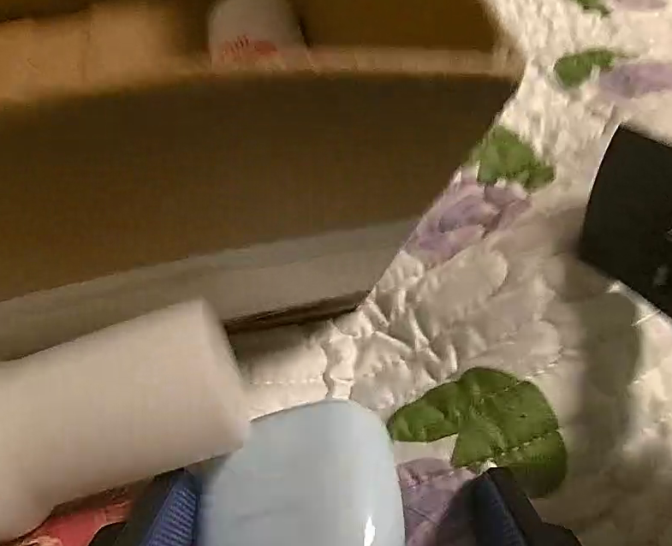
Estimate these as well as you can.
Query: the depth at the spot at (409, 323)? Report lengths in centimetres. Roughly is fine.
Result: 15
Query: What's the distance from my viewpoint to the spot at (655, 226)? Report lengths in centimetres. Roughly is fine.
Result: 11
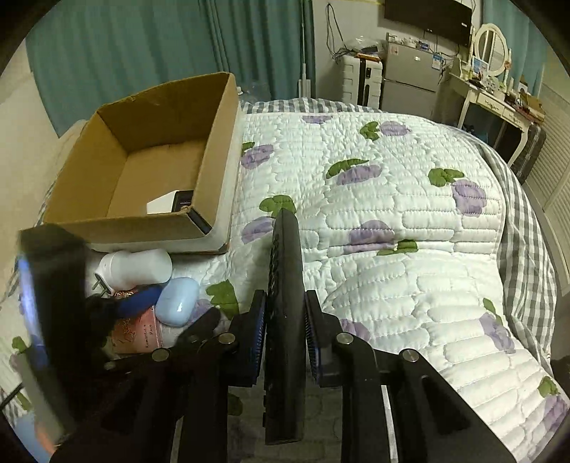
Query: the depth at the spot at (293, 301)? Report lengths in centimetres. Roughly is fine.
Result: 10
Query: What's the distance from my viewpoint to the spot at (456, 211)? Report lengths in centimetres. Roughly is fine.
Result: 15
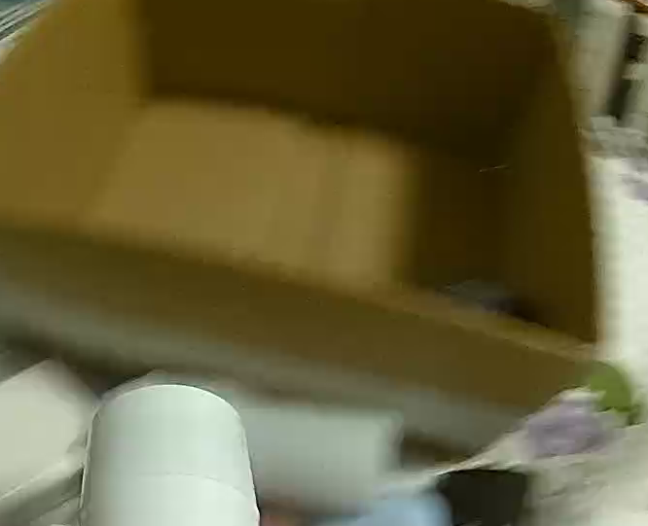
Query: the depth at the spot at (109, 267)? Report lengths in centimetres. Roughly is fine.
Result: 17
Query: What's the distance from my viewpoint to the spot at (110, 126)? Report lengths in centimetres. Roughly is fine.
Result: 30
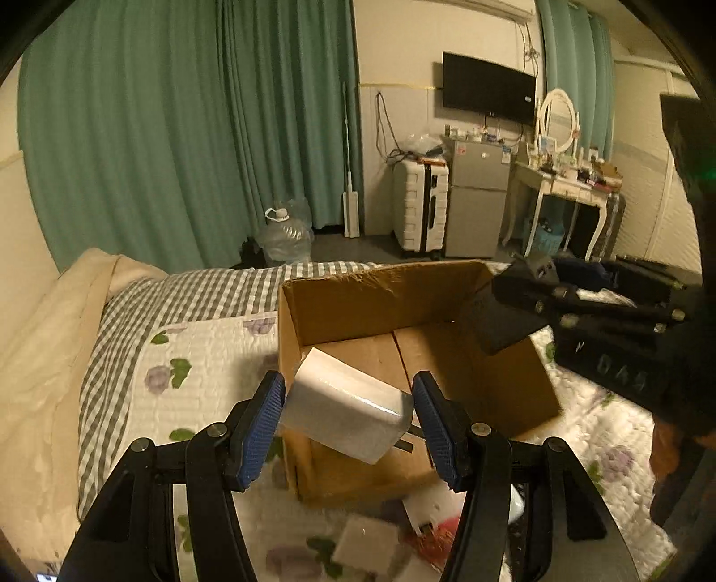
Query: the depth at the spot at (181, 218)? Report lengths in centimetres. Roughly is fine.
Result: 118
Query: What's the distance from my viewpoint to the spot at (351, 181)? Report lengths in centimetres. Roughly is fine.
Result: 190
